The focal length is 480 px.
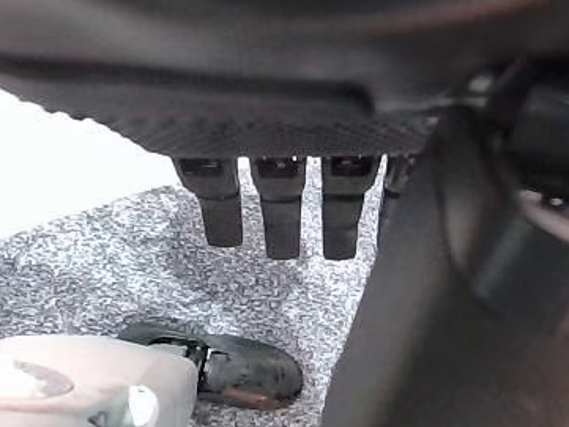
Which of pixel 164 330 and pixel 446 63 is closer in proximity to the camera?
pixel 446 63

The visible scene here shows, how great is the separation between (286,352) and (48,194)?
27.8 centimetres

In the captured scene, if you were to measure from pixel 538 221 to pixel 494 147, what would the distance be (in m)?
0.01

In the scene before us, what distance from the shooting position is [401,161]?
12.4 cm

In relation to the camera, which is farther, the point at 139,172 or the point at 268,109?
the point at 139,172

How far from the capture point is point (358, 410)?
69 mm

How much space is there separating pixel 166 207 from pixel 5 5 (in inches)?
17.47

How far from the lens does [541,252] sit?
0.163 feet

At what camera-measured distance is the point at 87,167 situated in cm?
48.3

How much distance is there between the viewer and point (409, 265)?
0.06m

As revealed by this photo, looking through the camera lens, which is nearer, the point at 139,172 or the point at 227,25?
the point at 227,25

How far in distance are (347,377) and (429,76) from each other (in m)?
0.05

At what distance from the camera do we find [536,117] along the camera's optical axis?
53 mm

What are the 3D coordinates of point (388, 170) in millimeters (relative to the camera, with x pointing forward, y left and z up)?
(139, -30, 12)

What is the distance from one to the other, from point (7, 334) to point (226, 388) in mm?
208

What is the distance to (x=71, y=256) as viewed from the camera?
463 mm

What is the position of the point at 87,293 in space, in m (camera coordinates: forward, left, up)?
(0.458, 0.189, -0.078)

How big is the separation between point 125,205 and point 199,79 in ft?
1.47

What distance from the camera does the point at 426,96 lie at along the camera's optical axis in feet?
0.19

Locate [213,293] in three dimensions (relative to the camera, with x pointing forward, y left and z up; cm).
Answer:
(47.6, 7.2, -8.2)

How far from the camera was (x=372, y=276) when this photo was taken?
7.4 cm
